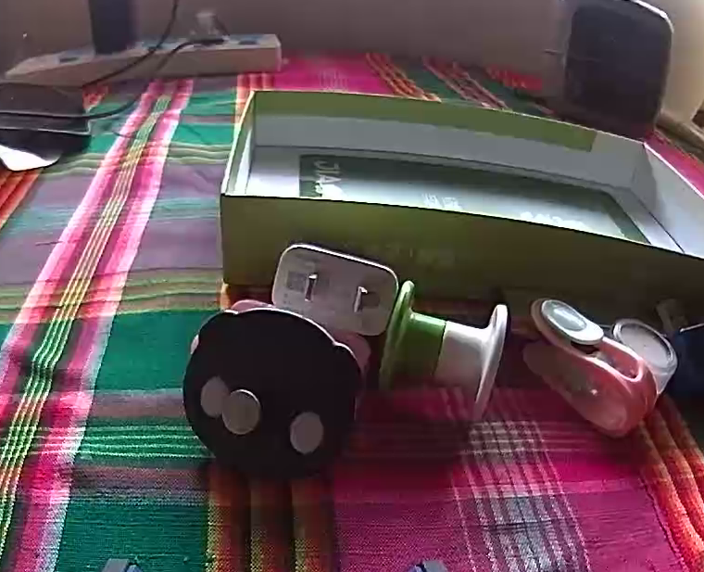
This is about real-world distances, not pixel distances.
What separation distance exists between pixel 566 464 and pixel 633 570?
0.037m

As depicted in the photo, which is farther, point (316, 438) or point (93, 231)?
point (93, 231)

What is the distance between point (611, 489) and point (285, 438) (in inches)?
3.75

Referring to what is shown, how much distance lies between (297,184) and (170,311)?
0.112 m

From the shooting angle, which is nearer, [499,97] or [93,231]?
[93,231]

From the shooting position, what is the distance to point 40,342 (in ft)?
0.565

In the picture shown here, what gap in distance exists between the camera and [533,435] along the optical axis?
0.525ft

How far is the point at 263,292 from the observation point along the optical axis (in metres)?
0.201

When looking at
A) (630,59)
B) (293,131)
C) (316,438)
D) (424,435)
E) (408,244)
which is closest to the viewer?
(316,438)

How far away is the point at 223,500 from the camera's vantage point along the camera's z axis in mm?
130

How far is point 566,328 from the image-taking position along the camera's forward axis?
17.2 centimetres

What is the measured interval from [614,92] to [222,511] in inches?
19.49

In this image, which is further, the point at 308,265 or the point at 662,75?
the point at 662,75

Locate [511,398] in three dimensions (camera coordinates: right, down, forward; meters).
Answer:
(0.051, 0.033, 0.172)

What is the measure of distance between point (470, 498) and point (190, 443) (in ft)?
0.250

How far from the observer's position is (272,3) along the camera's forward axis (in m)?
0.598

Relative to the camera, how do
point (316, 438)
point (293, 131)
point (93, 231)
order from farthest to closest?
point (293, 131) > point (93, 231) > point (316, 438)

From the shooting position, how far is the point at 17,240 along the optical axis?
22.8 cm

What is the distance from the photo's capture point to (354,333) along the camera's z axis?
0.513ft

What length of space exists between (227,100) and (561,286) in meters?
0.289

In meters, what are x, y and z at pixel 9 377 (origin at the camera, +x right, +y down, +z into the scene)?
(-0.109, 0.025, 0.158)

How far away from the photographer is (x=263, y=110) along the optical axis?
1.015 ft

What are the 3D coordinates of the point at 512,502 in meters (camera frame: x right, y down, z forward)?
(0.044, 0.055, 0.139)
